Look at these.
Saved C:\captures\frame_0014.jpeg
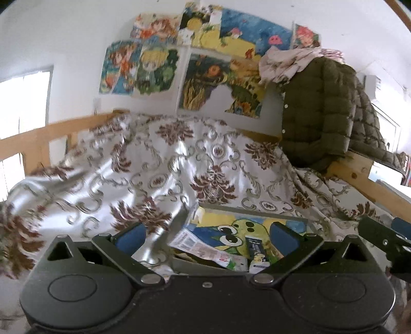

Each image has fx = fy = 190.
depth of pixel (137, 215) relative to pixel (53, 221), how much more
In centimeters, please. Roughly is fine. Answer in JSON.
{"value_cm": 20}
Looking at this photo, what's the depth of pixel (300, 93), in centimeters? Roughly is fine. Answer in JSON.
{"value_cm": 84}
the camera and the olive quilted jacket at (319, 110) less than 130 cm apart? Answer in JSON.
{"value": true}
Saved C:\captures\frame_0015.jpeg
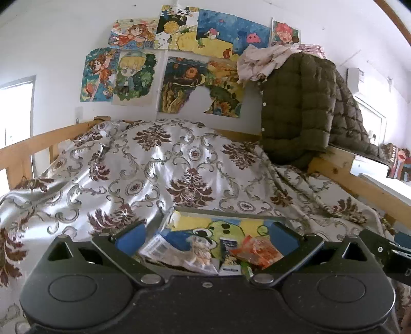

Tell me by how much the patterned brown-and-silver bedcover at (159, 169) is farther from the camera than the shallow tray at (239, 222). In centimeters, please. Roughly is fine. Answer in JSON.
{"value_cm": 12}
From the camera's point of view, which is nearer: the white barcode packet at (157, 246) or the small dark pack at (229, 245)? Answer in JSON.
{"value": "white barcode packet"}
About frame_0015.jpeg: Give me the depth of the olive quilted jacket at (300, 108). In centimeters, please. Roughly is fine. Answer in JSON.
{"value_cm": 80}
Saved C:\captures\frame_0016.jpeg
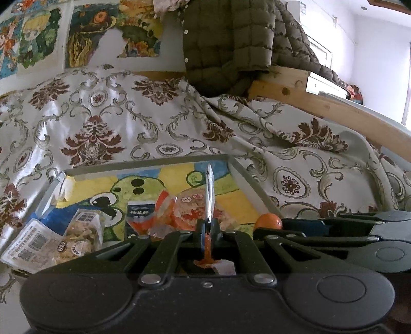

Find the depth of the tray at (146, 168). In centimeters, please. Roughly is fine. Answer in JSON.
{"value_cm": 36}
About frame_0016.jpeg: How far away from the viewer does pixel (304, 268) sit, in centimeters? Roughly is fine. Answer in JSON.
{"value_cm": 6}
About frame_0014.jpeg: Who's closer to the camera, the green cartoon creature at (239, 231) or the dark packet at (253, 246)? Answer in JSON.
{"value": "dark packet"}
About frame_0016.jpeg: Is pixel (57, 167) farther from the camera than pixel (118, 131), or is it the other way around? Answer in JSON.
{"value": "pixel (118, 131)"}
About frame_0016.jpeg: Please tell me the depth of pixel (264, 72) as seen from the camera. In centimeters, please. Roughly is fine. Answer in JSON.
{"value_cm": 60}
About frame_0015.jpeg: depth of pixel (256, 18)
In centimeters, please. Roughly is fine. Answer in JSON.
{"value_cm": 98}
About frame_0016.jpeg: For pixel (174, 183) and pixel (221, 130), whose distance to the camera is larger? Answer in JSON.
{"value": "pixel (221, 130)"}
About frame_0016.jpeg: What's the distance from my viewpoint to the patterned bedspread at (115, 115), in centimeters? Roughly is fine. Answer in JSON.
{"value_cm": 48}
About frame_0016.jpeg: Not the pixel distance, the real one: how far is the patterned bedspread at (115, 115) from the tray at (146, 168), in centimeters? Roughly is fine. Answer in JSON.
{"value_cm": 24}
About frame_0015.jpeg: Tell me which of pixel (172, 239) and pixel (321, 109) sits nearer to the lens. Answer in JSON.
{"value": "pixel (172, 239)"}
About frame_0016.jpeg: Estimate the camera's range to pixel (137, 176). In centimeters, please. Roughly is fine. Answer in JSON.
{"value_cm": 35}
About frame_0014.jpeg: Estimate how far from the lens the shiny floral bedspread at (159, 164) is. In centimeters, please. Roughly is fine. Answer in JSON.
{"value_cm": 64}
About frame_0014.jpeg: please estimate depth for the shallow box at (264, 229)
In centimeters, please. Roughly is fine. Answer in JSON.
{"value_cm": 51}
